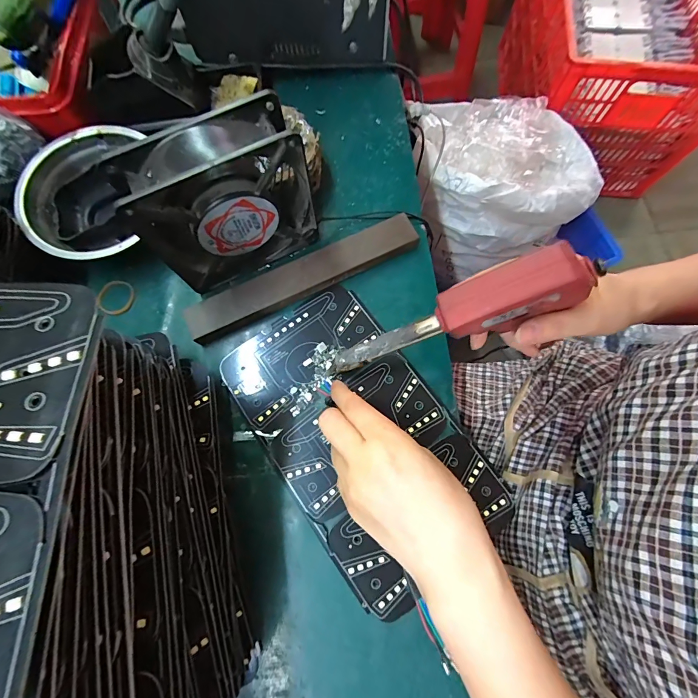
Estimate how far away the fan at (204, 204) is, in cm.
26.7
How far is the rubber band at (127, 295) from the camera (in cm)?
31.7
